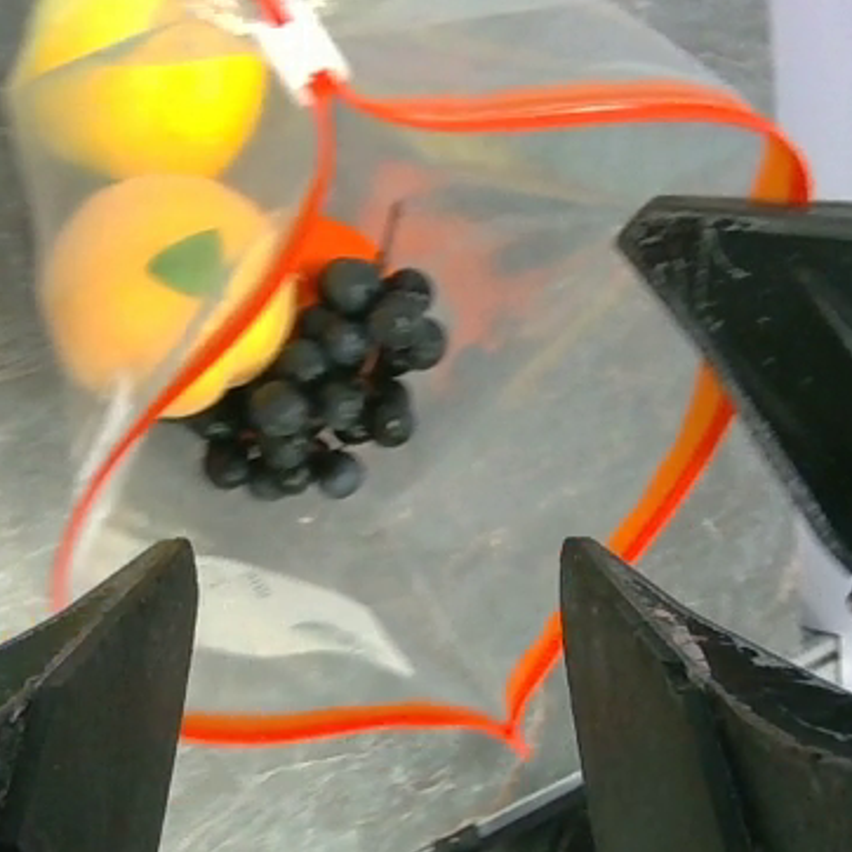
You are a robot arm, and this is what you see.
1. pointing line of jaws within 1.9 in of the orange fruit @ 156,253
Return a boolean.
false
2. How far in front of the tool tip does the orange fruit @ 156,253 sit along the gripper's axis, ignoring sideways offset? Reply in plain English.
Still 5 in.
